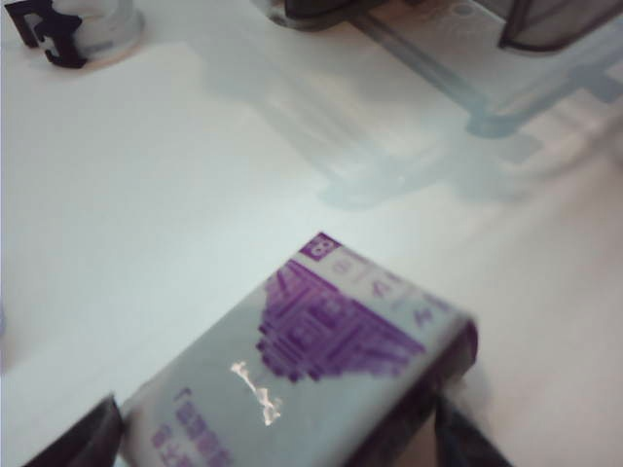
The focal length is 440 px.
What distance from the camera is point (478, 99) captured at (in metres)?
0.207

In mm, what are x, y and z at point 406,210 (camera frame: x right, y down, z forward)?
(34, -9, 172)

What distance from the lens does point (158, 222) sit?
0.168 meters

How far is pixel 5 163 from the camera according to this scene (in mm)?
183

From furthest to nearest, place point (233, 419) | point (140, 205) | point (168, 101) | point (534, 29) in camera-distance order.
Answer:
point (168, 101), point (140, 205), point (534, 29), point (233, 419)

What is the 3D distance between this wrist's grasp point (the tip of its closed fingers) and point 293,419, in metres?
0.004

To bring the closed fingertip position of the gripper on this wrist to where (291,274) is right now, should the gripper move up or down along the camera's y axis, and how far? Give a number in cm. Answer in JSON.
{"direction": "up", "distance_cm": 2.7}

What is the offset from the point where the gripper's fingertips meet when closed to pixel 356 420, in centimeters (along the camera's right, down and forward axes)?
(1.7, 0.2, 0.1)

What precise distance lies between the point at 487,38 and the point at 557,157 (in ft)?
0.272

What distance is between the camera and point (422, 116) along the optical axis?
200 mm

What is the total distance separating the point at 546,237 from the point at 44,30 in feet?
0.773

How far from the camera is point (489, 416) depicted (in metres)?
0.132

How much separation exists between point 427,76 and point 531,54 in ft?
0.263

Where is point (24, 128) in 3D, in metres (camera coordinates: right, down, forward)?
(-0.128, -0.046, 0.193)

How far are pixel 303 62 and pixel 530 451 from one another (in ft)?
0.614

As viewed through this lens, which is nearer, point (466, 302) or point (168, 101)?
point (466, 302)

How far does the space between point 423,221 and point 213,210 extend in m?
0.081

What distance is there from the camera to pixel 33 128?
0.193 m

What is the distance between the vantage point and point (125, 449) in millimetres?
98

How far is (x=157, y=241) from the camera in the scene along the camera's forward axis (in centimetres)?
16.3

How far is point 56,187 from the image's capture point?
17.6 cm

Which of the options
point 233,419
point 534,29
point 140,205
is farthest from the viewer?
point 140,205

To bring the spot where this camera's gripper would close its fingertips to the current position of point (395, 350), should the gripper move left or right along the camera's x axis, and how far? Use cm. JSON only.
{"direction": "right", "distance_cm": 2.7}

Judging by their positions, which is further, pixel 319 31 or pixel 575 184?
pixel 319 31

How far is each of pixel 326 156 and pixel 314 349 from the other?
0.102 meters

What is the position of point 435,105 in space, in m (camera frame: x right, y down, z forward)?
(0.053, -0.060, 0.204)
